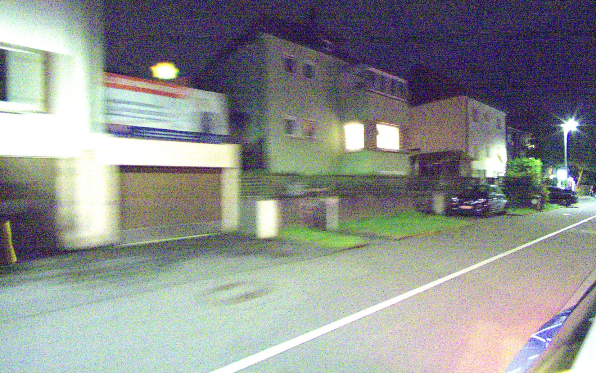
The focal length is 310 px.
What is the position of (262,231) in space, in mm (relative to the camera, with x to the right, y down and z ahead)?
(-917, 1346, 8968)

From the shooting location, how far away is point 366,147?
15.1 m

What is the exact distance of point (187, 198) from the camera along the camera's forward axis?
9408mm

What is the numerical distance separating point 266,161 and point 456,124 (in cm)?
1597

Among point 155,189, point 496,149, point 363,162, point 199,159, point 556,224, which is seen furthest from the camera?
point 496,149

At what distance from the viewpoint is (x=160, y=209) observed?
8895mm

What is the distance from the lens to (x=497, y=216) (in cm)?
1436

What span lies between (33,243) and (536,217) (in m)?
18.6

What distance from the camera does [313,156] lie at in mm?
14927

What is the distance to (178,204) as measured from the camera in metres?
9.25

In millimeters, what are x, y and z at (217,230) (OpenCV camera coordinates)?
(-2495, 1476, 9984)

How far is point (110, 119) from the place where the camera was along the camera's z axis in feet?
26.3

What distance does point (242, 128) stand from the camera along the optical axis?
48.2 ft

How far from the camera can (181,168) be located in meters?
9.30

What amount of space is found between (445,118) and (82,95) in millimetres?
22481

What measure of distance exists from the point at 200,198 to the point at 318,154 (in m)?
7.13

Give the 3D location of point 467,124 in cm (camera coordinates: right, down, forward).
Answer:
(1221, -394, 2172)

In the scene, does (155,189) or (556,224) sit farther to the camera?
(556,224)

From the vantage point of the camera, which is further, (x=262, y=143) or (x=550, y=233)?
(x=262, y=143)

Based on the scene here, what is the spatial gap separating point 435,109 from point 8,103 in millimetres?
24007

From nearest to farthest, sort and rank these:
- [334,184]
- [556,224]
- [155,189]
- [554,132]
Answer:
[155,189], [334,184], [556,224], [554,132]

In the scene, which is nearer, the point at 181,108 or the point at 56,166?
the point at 56,166

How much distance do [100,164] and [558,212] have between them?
69.9 feet
